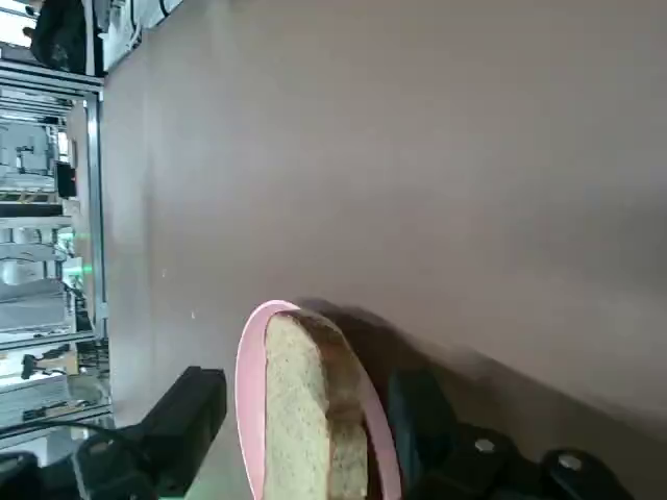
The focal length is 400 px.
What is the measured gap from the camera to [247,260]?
0.39 metres

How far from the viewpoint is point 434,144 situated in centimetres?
19.3

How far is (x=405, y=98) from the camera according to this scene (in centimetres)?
20.7

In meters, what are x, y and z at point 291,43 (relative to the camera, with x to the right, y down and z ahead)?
(-0.034, -0.158, 0.299)

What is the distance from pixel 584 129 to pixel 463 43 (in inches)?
2.75

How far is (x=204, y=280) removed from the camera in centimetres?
50.2

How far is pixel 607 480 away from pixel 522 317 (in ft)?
0.27

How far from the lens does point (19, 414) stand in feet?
13.92

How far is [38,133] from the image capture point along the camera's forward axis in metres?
5.52

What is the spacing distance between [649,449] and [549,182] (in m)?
0.09

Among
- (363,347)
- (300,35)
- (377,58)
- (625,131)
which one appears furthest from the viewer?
(300,35)

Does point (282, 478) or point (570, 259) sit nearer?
point (570, 259)

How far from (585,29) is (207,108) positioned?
408 millimetres

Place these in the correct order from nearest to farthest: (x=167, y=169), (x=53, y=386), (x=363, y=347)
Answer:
(x=363, y=347) < (x=167, y=169) < (x=53, y=386)

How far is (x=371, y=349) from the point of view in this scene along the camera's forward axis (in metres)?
0.24

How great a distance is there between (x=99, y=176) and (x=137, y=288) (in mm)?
1326

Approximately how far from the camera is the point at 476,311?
0.18 m

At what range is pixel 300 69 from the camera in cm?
29.0

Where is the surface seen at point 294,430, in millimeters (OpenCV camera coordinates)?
(-23, 94, 214)

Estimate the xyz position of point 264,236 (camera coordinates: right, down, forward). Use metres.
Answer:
(-0.063, -0.015, 0.353)

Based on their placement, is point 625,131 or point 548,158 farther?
point 548,158

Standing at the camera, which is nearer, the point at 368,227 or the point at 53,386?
the point at 368,227

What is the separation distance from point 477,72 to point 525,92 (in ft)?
0.09
